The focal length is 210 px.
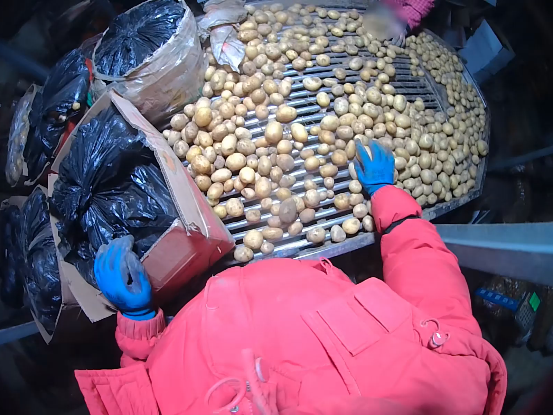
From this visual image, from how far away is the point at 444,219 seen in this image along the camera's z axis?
0.510 metres

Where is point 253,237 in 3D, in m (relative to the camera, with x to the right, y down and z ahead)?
(-0.057, 0.074, 0.527)

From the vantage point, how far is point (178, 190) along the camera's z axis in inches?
11.50

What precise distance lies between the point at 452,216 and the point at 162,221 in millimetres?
769

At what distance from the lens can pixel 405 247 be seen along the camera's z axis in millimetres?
323

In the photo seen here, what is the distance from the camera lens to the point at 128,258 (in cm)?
24.0

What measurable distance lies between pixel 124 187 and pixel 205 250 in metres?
0.194

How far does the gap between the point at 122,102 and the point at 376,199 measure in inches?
25.00

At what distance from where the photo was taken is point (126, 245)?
0.848 feet

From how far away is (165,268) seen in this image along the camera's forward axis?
299mm

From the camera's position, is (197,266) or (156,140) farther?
(197,266)

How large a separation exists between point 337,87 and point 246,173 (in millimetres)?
378

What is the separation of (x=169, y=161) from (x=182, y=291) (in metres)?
0.259

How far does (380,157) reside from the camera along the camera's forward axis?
47.6cm

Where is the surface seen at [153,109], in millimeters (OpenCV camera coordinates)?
(-336, -269, 468)

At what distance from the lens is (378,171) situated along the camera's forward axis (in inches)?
18.90

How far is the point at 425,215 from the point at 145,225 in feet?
2.240

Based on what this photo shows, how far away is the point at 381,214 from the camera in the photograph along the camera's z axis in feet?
1.374

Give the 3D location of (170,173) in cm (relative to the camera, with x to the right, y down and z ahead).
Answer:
(-16.1, -5.1, 29.3)
